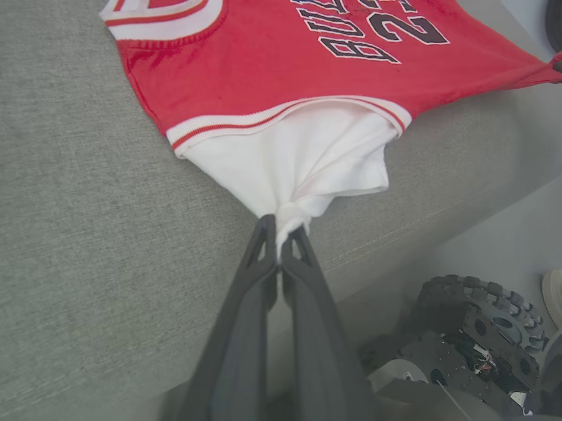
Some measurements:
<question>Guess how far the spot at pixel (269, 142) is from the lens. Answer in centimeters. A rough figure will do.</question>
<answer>About 16 cm</answer>
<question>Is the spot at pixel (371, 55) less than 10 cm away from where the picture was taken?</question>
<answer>No</answer>
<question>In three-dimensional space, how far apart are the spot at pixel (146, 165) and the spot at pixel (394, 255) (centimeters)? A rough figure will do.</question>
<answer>About 19 cm</answer>
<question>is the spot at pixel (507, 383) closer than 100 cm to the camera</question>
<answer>Yes</answer>
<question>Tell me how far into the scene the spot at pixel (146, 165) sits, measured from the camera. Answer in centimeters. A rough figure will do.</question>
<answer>About 16 cm</answer>
